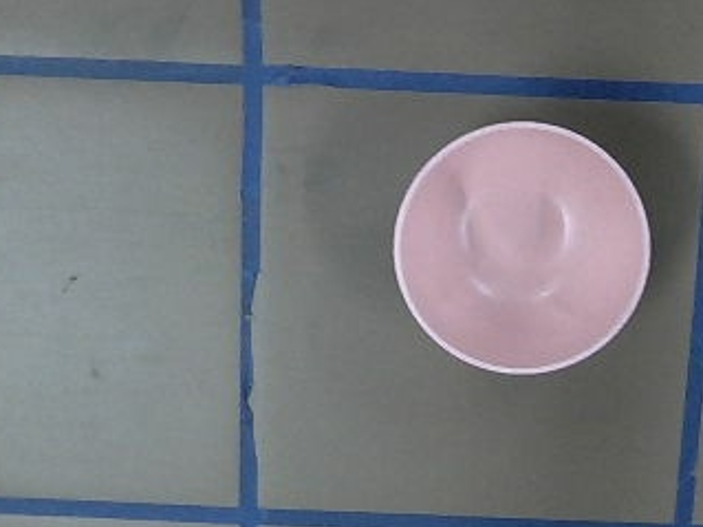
The z-distance from the camera to the spot at (329,453) is fifty-six centimetres.
The depth of the spot at (172,435) is fifty-seven centimetres.
Going straight from the spot at (329,453) to the spot at (172,435) covers eight centimetres.
The depth of the spot at (208,318) is fifty-five centimetres.
Relative to the camera, the spot at (16,159) sits at a depth of fifty-five centimetres.
In camera coordinates, the spot at (327,137) has a depth of fifty-three centimetres.
Looking through the camera, the spot at (283,320) is about fifty-five centimetres away.
